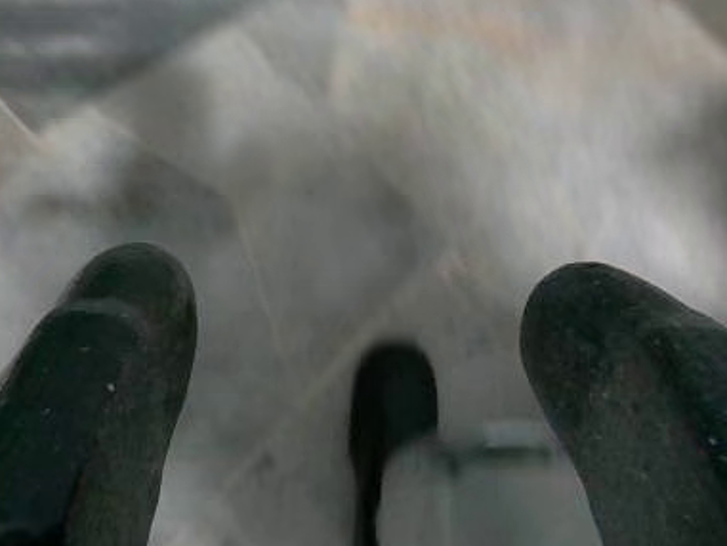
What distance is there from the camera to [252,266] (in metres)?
0.652

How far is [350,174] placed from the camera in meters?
0.665

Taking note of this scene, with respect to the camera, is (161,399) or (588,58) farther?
(588,58)

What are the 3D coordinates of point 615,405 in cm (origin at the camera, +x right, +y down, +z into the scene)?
(2.5, 1.3, 8.2)

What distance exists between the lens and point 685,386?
2.81 inches

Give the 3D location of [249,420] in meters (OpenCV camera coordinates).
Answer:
(-0.094, 0.121, 0.644)

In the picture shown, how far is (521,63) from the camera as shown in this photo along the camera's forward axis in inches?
26.83

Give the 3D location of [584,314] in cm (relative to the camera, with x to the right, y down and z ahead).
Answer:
(2.5, 0.5, 9.2)

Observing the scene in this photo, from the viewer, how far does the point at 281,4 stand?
2.195 feet

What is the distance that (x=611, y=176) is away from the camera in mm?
681

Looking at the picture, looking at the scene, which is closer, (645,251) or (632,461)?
(632,461)

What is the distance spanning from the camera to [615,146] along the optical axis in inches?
26.89

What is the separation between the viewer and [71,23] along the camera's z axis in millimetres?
655

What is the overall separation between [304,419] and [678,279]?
33.3 centimetres

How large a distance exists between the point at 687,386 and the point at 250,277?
23.33 inches

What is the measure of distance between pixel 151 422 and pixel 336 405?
579 millimetres

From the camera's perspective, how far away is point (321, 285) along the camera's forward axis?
2.148ft

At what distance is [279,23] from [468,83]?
0.172m

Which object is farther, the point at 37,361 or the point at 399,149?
the point at 399,149

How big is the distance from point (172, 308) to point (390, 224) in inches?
22.88
